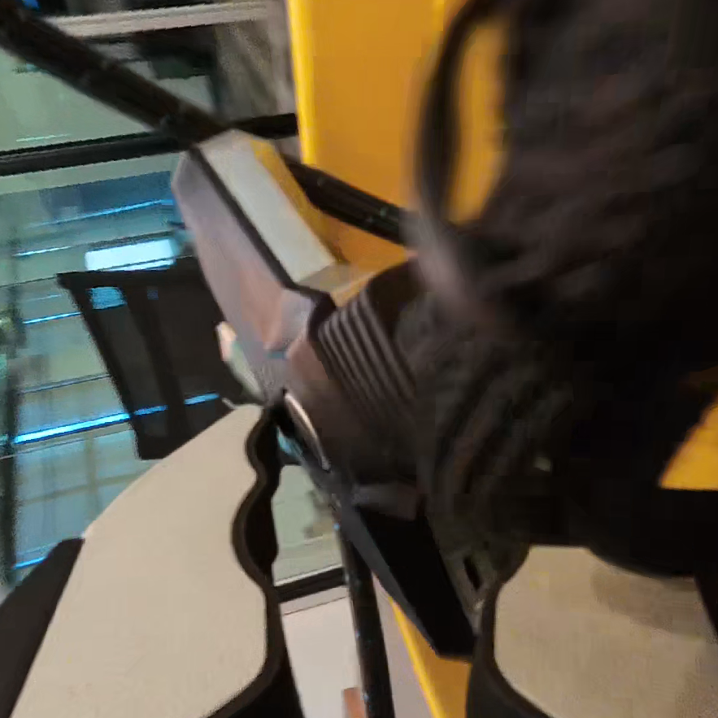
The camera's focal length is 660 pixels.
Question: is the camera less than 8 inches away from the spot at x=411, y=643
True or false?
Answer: True.

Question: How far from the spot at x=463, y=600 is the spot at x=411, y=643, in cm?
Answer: 4.7 centimeters.

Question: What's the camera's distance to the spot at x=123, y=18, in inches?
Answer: 144.0 inches.

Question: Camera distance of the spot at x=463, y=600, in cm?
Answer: 10.0 centimeters.

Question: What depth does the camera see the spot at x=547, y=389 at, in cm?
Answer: 5.9 centimeters.

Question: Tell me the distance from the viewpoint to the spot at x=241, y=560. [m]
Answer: 0.086 meters.

